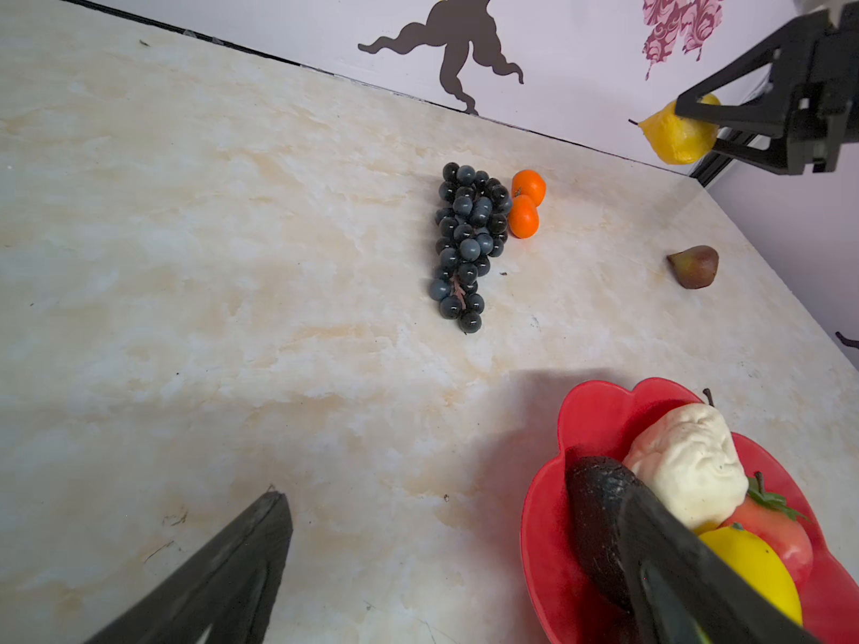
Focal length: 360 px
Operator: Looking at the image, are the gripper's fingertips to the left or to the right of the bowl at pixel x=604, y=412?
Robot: Left.
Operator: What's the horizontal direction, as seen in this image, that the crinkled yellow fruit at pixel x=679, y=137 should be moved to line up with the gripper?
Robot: Left.
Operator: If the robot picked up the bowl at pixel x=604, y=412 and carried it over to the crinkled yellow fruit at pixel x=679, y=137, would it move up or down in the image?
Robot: Up.
